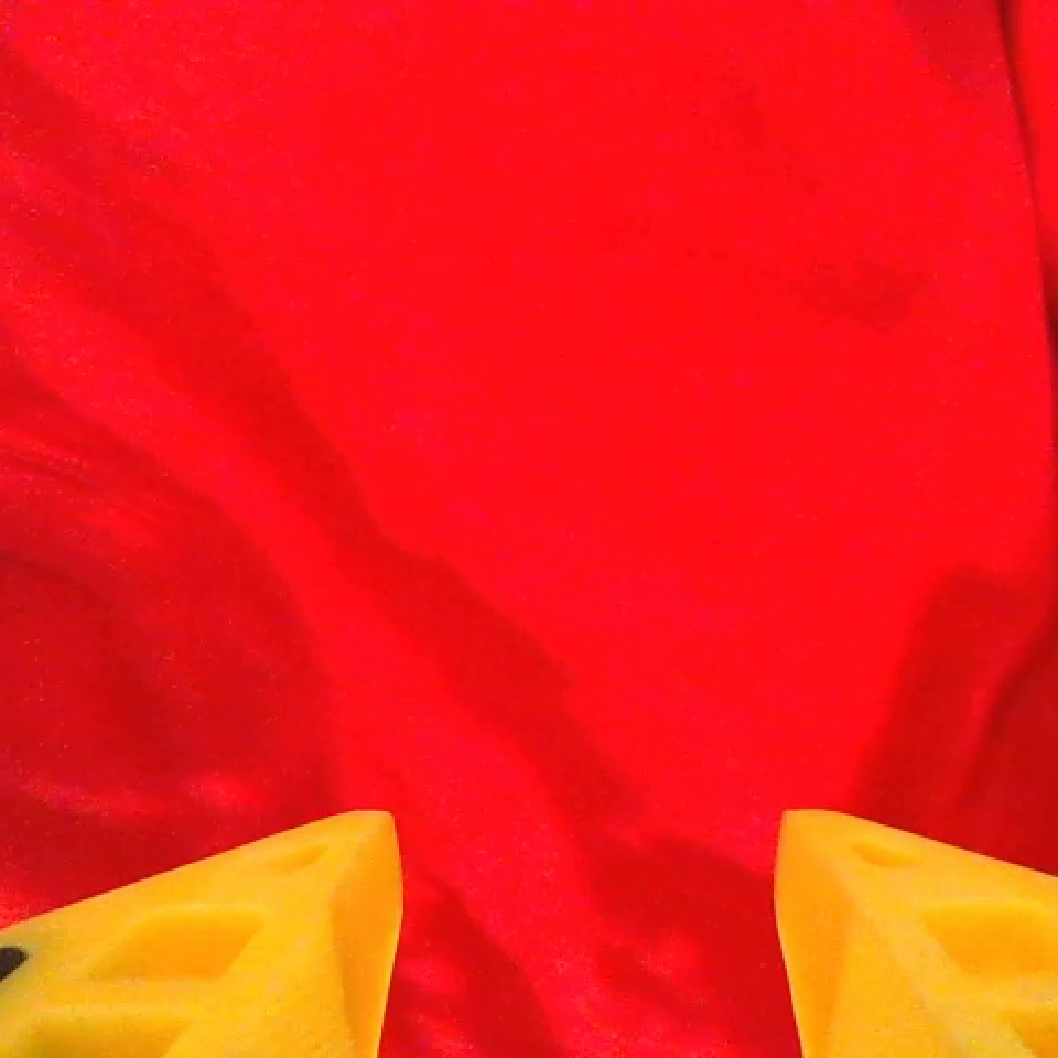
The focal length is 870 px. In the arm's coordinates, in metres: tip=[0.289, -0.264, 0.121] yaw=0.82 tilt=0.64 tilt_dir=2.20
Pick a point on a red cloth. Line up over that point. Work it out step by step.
Red cloth: at (585, 439)
Where the gripper would land: (524, 774)
Gap right in the image ≈ 0.014 m
Gap up in the image ≈ 0.073 m
Image right, in the arm's axes = (cos(yaw), sin(yaw)) = (cos(0.82), sin(0.82)) = (0.682, 0.731)
Image up, in the arm's axes = (-sin(yaw), cos(yaw)) = (-0.731, 0.682)
Move = gap right · image right + gap up · image up = 0.014 · (0.682, 0.731) + 0.073 · (-0.731, 0.682) = (-0.044, 0.060) m
New position = tip + move = (0.289, -0.264) + (-0.044, 0.060) = (0.245, -0.204) m
Length of the move = √((-0.044)² + 0.060²) = 0.074 m
Lined up already (within 0.02 m)? 0.074 ≥ 0.02, so no
